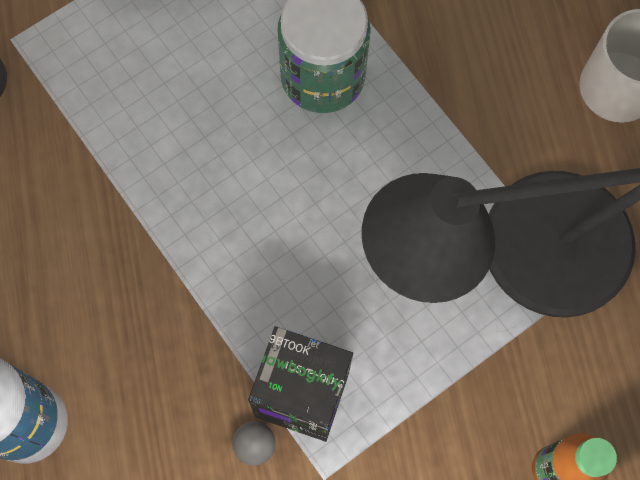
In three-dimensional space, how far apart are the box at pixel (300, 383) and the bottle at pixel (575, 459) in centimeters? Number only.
23.4
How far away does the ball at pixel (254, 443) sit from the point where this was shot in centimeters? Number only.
92.4
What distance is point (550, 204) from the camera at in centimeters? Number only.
101.4
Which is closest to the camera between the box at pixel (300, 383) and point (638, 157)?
box at pixel (300, 383)
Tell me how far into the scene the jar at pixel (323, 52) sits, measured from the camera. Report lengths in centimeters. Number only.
94.5
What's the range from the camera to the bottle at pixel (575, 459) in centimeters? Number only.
83.6
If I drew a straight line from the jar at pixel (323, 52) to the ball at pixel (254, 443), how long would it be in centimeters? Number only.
36.4
